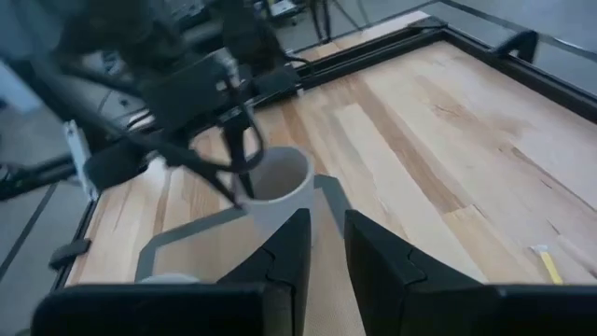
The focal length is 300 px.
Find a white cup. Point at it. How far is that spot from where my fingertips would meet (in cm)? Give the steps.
Where the fingertips would meet: at (328, 221), depth ≈ 10.9 cm
White cup: at (281, 177), depth ≈ 33.1 cm
Ahead = object depth - fingertip depth = 33.1 - 10.9 = 22.2 cm
Right of the fingertips ≈ -3.0 cm
Down from the fingertips ≈ -0.9 cm
Distance = √(ahead² + right² + down²) = √(22.2² + (-3.0)² + (-0.9)²) = 22.4 cm
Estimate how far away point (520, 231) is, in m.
0.298
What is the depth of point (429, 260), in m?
0.067
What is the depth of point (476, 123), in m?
0.418
